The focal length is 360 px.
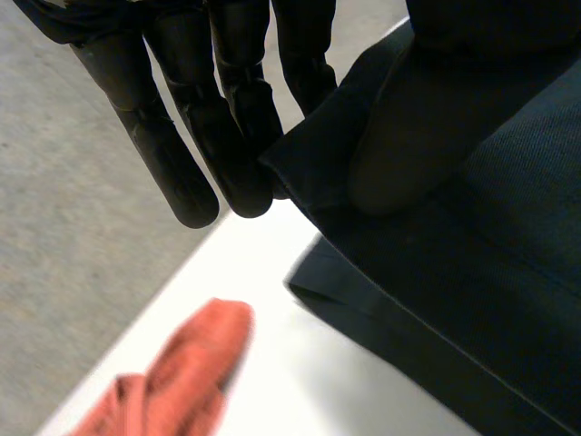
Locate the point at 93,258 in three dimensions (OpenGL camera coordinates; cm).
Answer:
(-32.2, -6.1, -57.5)

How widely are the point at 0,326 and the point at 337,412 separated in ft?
1.769

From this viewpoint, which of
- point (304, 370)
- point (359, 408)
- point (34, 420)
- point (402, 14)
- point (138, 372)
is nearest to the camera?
point (359, 408)

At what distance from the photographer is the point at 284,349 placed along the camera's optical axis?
1.022ft

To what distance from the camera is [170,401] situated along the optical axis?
0.930ft

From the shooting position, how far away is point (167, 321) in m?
0.520

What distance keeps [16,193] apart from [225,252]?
31.5 cm

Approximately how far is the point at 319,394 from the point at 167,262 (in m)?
0.453

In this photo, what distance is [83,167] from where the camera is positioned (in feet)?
1.829

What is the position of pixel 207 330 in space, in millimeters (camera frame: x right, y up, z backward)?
(-91, -118, -384)

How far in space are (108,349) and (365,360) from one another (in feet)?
1.678

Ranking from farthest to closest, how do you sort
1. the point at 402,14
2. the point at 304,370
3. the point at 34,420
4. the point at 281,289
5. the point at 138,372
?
the point at 402,14 > the point at 34,420 > the point at 138,372 > the point at 281,289 > the point at 304,370

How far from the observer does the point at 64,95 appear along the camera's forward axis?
1.764 ft

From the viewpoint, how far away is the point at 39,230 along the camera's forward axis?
53.4 cm

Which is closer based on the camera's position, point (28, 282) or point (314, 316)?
point (314, 316)

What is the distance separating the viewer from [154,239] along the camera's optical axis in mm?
623

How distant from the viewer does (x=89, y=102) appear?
0.555 m

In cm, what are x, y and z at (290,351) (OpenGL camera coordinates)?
(-0.1, -11.2, -30.6)

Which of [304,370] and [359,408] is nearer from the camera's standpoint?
[359,408]

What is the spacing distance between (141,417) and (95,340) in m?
0.370

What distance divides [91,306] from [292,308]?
408mm

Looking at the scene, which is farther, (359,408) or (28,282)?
(28,282)

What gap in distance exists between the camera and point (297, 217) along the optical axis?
1.546 feet
